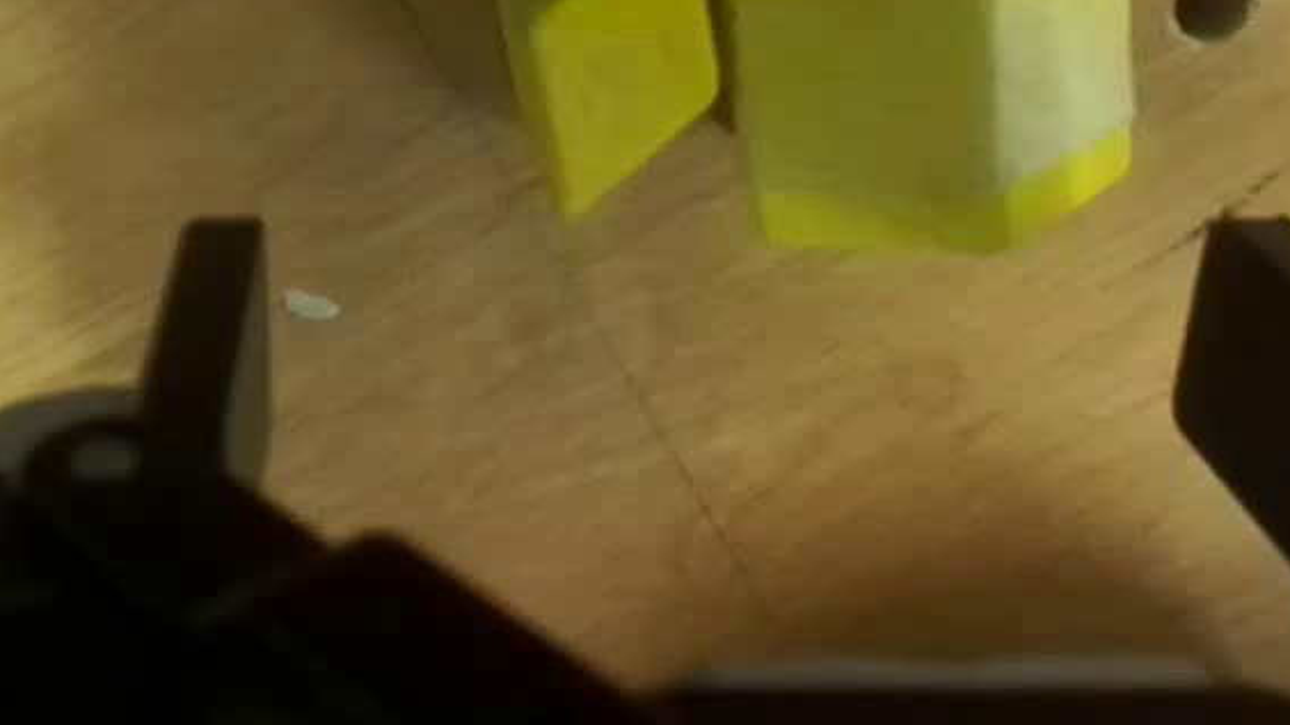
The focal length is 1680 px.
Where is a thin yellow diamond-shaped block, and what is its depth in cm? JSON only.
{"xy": [625, 51], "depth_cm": 16.9}
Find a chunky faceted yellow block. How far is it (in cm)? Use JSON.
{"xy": [916, 17], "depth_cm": 15.6}
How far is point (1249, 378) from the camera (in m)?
0.147
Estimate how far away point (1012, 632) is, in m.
0.214
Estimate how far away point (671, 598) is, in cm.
20.9
